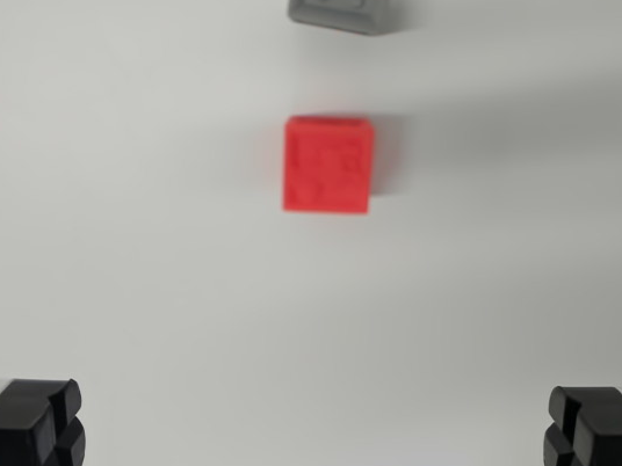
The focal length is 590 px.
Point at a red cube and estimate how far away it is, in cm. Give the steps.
Pixel: (326, 148)
Edge pixels: (285, 163), (370, 166)
Span in pixels = √((370 − 285)² + (166 − 163)²) = 85 px
Real span ≈ 5.2 cm
Distance from the camera = focal length × real span / span in pixels = 590 × 5.2 / 85 = 36.1 cm
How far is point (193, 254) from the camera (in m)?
0.43
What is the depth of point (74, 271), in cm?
43.6
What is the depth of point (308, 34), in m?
0.39
